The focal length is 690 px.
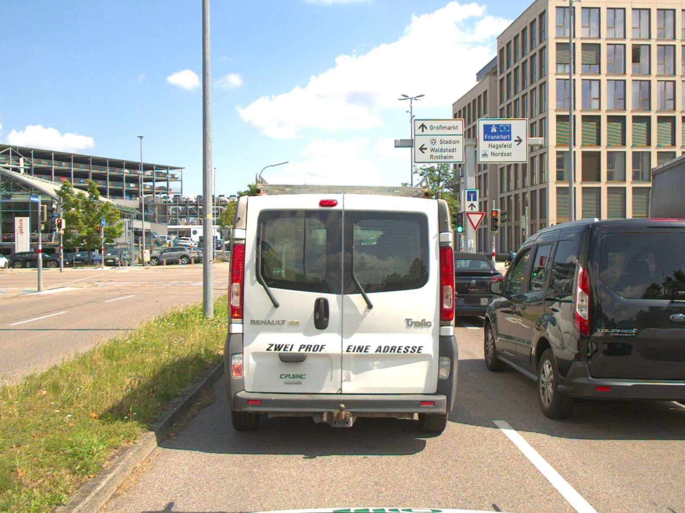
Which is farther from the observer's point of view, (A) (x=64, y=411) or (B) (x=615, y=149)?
(B) (x=615, y=149)

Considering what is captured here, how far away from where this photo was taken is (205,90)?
12.9 meters

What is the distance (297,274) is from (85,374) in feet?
9.89

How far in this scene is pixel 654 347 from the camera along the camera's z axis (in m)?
5.77

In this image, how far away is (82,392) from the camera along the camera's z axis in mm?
6295

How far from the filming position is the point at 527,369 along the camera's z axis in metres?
7.60

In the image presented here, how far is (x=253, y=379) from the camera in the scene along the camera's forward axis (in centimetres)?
520

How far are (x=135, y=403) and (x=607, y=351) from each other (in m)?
4.10

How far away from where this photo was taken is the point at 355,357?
17.1ft

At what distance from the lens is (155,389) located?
256 inches

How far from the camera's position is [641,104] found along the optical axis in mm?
71317

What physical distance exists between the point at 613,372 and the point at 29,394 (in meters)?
5.29

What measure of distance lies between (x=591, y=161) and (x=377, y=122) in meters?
49.1

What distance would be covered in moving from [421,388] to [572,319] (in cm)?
166

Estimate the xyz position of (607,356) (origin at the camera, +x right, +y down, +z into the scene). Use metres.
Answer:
(2.21, 0.80, 5.76)

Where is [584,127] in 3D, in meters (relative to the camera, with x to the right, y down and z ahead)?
(24.66, -12.53, 70.15)

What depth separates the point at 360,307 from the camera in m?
5.24

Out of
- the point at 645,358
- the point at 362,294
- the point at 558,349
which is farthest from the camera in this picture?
the point at 558,349

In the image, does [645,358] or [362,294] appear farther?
[645,358]

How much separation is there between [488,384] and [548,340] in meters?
1.52

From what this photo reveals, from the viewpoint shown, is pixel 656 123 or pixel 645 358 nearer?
pixel 645 358

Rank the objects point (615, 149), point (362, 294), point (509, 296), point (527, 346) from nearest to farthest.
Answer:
point (362, 294)
point (527, 346)
point (509, 296)
point (615, 149)

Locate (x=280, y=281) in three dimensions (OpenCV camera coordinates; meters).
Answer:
(-0.47, 0.18, 5.28)
